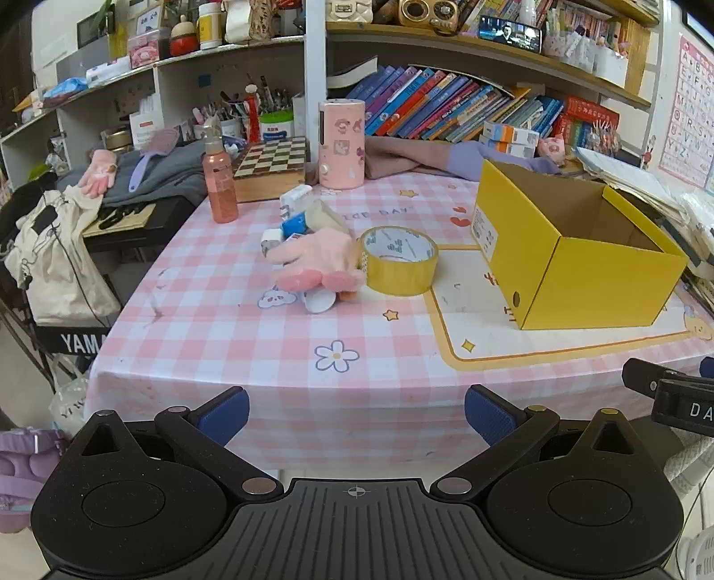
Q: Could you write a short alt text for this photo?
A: A black robotic gripper faces a table with a pink checked cloth, holding a plush toy, a roll of tape and an open box.
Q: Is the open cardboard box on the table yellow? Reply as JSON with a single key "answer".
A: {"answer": "yes"}
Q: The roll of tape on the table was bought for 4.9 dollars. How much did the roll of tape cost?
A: 4.9 dollars
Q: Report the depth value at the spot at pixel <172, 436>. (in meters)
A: roughly 0.074 m
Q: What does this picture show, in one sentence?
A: It shows a gripper's view of a cluttered room, with a pink-and-white checked tabletop holding a few items in front of shelves full of books and odds and ends.
